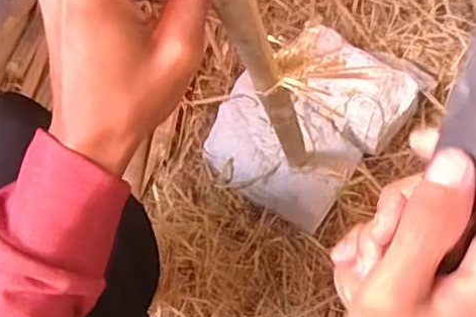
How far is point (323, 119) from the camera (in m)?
0.742
